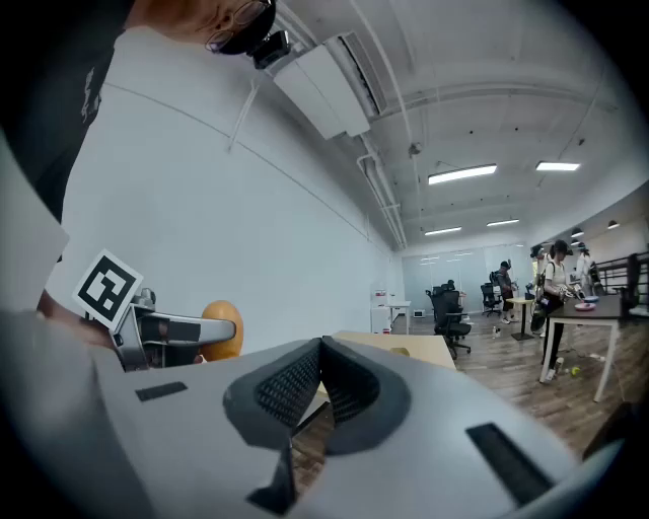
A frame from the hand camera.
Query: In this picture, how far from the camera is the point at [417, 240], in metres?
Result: It's 4.767 metres away.
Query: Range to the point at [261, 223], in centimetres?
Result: About 86.4 centimetres.
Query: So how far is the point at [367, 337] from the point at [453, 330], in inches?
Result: Around 64.0 inches, point to point.
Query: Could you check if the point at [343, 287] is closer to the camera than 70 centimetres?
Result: no
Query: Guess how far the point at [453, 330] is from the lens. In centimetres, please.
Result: About 174.9 centimetres from the camera.
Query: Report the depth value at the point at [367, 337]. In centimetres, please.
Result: About 127.4 centimetres.
